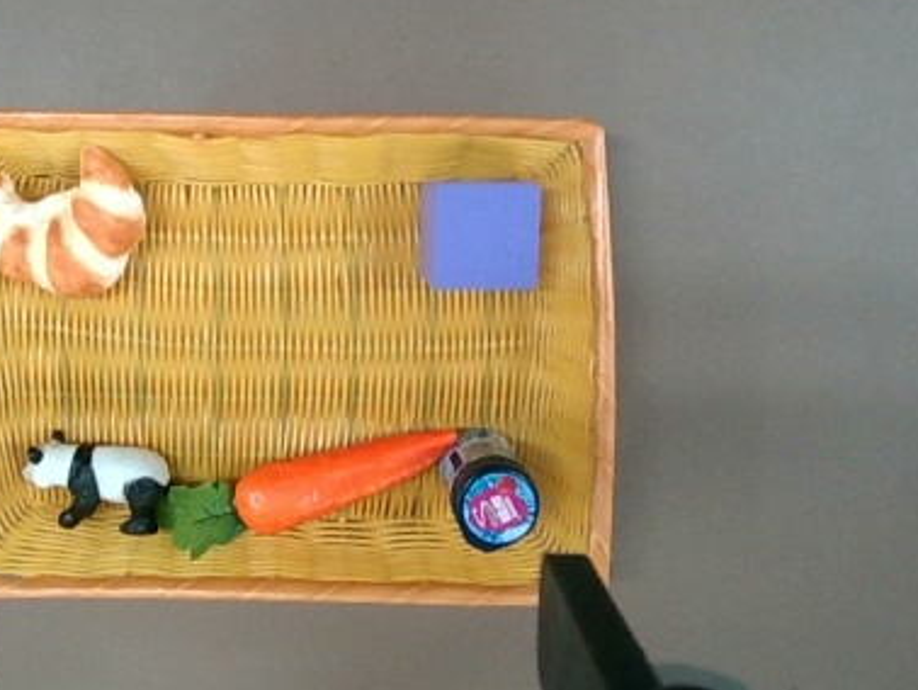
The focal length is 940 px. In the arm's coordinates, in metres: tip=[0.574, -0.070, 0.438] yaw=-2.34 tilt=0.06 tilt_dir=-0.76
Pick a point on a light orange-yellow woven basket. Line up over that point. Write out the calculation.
Light orange-yellow woven basket: pixel (273, 326)
Spot straight below the gripper: (307, 332)
Offset right in the image ~ -0.022 m
Offset up in the image ~ 0.004 m
Image right, in the arm's axes = (cos(yaw), sin(yaw)) = (cos(-2.34), sin(-2.34)) = (-0.696, -0.718)
Image up, in the arm's axes = (-sin(yaw), cos(yaw)) = (0.718, -0.696)
Move = offset right * image right + offset up * image up = -0.022 * (-0.696, -0.718) + 0.004 * (0.718, -0.696) = (0.018, 0.013) m
Target = tip + move = (0.574, -0.070) + (0.018, 0.013) = (0.592, -0.057) m
Distance to move = sqrt(0.018**2 + 0.013**2) = 0.022 m
Lined up before moving (within 0.02 m)? 0.022 >= 0.02, so no
